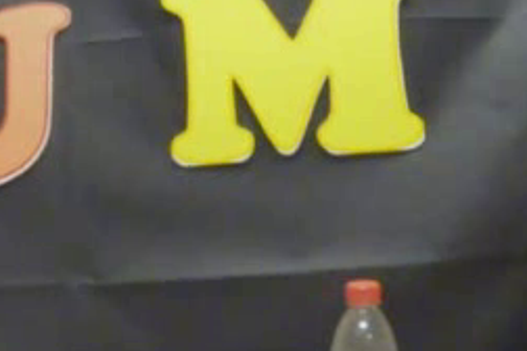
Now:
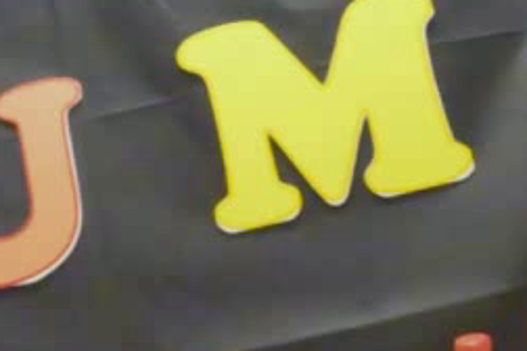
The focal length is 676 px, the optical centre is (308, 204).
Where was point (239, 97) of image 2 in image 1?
[211, 41]
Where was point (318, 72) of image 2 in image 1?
[290, 28]
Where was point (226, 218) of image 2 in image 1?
[182, 151]
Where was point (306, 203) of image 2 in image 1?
[258, 148]
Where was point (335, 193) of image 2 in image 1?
[287, 143]
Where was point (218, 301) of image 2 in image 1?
[161, 229]
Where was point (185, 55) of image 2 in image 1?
out of view
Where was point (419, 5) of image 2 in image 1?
out of view
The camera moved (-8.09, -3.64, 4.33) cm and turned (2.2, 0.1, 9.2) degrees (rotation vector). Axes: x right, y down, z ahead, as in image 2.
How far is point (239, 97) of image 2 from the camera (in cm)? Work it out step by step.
Same point in image 1: (211, 41)
Lens distortion: too large to triangulate
Estimated depth ≈ 89.0 cm
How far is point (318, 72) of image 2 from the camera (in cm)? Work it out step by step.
Same point in image 1: (290, 28)
Lens distortion: too large to triangulate
Estimated depth ≈ 89.7 cm
